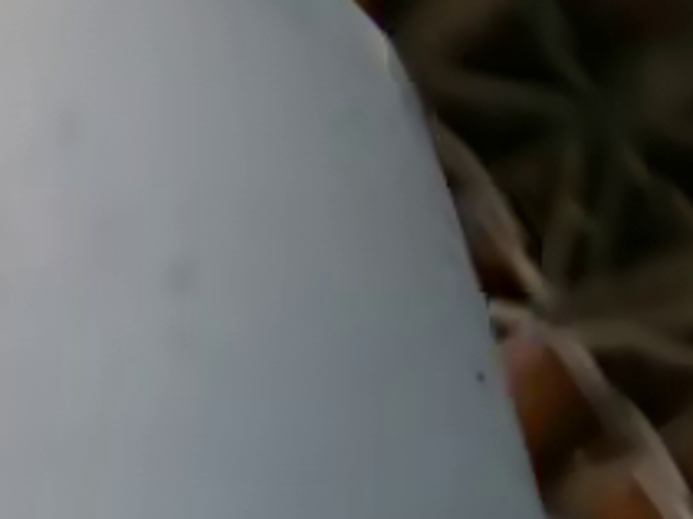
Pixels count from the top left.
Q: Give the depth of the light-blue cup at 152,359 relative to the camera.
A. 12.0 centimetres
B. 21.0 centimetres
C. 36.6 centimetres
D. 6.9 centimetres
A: D
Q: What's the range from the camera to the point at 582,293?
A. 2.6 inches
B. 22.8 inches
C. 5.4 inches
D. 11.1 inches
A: D
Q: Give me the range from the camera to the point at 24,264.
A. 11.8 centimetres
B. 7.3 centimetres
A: B
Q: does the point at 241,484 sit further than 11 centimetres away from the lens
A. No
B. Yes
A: A
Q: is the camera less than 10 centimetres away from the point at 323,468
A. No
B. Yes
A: B
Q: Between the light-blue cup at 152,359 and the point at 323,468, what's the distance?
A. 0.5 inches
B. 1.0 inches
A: A
